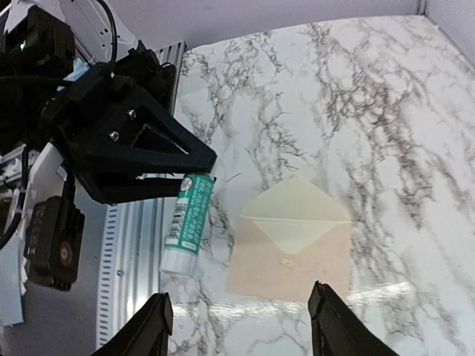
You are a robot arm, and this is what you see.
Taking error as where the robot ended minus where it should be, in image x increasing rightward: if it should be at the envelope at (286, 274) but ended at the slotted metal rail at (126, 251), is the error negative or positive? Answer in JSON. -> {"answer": "negative"}
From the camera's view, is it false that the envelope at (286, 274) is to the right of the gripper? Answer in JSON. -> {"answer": "no"}
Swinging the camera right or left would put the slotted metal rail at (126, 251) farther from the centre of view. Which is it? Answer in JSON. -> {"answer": "right"}
